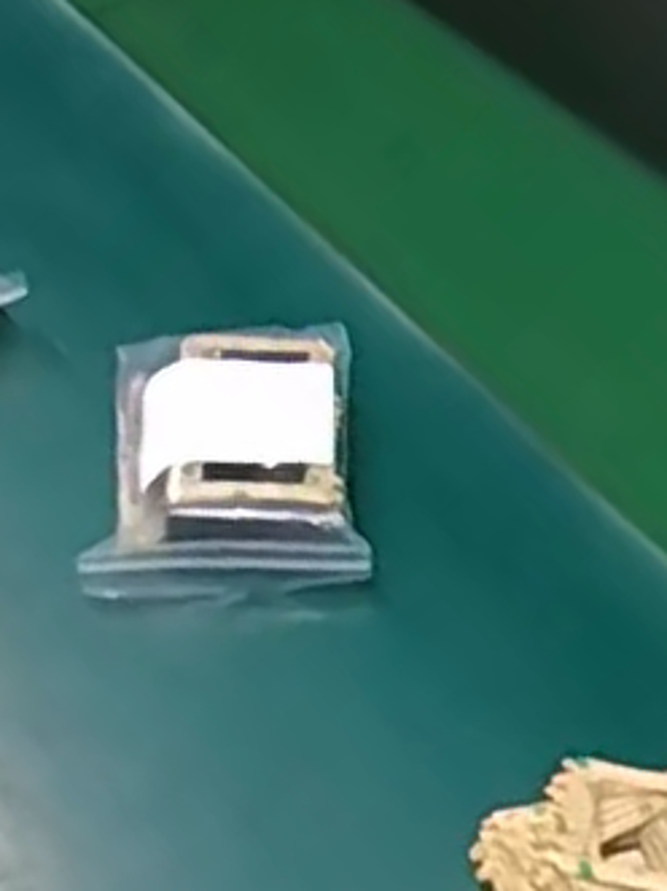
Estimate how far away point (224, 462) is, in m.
0.524
